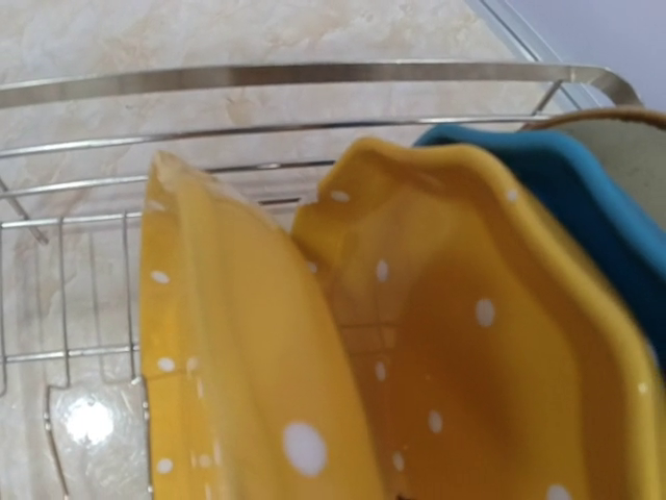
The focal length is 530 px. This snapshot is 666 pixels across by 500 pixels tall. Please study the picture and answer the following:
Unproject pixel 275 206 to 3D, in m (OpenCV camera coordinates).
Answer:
(-0.028, -0.023, 0.276)

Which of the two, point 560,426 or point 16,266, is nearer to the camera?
point 560,426

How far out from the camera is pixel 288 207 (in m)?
0.277

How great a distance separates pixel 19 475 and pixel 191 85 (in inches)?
7.88

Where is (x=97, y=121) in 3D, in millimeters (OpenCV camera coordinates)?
(-127, -71, 273)

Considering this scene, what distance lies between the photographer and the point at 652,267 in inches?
3.48

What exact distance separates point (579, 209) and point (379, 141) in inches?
2.44

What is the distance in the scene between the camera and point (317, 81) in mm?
184

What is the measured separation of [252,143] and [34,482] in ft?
0.678

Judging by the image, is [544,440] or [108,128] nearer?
[544,440]

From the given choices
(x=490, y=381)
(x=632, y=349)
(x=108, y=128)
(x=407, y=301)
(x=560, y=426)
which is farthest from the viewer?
(x=108, y=128)

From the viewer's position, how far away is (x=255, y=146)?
28.5 centimetres

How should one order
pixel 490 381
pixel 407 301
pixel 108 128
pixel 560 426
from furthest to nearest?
pixel 108 128 > pixel 407 301 > pixel 490 381 > pixel 560 426

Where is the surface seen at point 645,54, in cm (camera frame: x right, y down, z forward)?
(21.4, -13.2, 31.4)

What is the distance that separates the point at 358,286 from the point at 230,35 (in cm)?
19.2

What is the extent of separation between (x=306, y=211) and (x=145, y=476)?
0.151 meters

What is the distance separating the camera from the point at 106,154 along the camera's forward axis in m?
0.270

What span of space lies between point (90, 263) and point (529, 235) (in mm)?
222

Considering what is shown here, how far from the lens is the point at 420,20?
0.328 m

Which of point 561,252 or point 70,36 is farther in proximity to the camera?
point 70,36

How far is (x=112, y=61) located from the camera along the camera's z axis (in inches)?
11.17

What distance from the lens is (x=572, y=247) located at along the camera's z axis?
10.1 centimetres

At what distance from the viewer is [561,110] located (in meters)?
0.332
